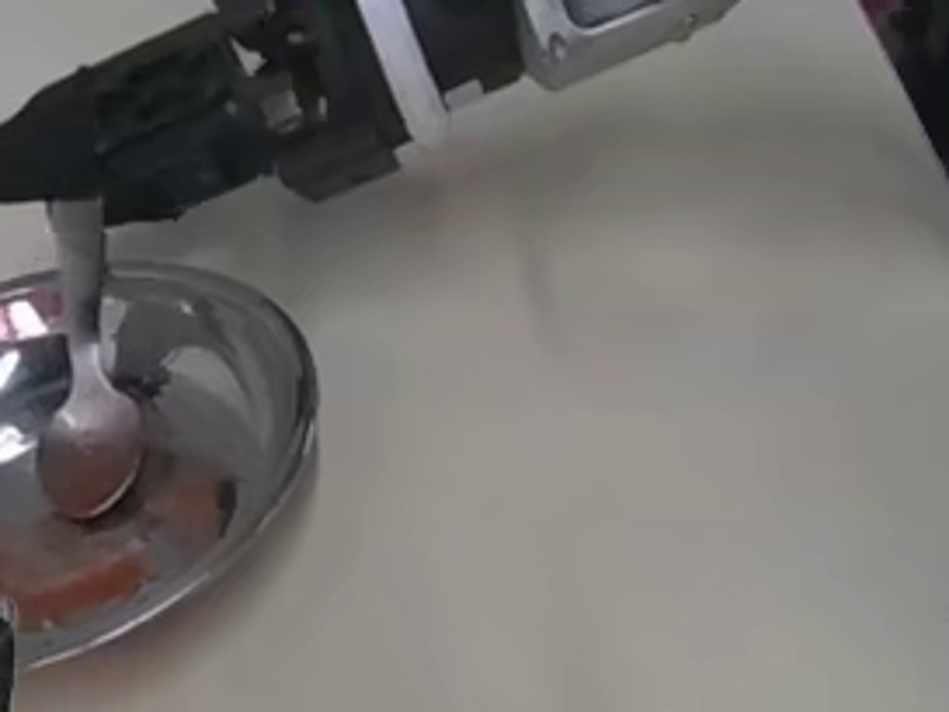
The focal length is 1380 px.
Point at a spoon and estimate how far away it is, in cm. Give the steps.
Pixel: (81, 394)
Edge pixels: (90, 199), (90, 519)
Apparent size = 519 - 199 = 320 px
Physical size: about 8.2 cm
Depth = focal length * physical size / apparent size = 1380 * 8.2 / 320 = 35.4 cm
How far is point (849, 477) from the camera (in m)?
0.301
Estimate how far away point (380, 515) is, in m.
0.317
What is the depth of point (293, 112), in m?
0.334
